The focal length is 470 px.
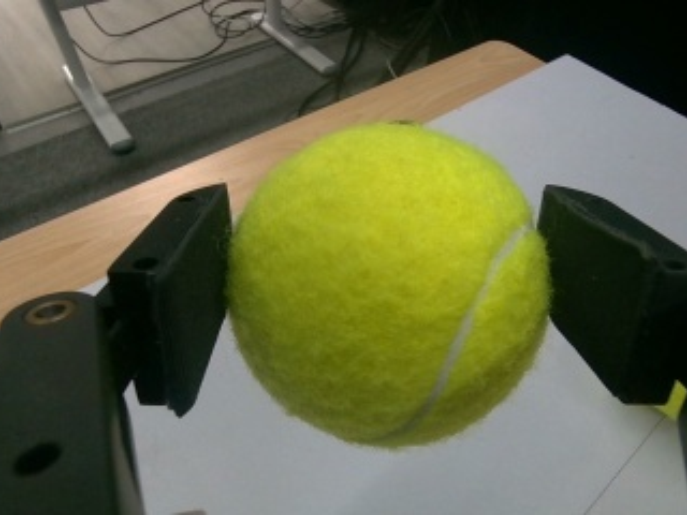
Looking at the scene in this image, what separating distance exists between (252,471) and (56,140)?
1.562m

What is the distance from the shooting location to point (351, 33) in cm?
199.5

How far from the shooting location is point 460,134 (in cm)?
45.2

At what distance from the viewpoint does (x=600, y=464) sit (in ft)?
0.858

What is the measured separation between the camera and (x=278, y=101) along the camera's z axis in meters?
1.661

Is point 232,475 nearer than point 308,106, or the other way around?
point 232,475

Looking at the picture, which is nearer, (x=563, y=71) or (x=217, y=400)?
(x=217, y=400)

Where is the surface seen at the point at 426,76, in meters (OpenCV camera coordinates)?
(0.100, -0.219, 0.560)

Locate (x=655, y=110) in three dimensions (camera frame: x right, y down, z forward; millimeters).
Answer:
(341, -160, 496)

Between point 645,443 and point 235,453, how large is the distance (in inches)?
9.41

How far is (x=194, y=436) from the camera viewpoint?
26.1 cm

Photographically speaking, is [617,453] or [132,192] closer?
[617,453]

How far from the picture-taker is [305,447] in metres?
0.260

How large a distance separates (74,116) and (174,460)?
162.7 cm

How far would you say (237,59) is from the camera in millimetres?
1841

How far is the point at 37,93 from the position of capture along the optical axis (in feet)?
5.329

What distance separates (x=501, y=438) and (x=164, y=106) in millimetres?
1649
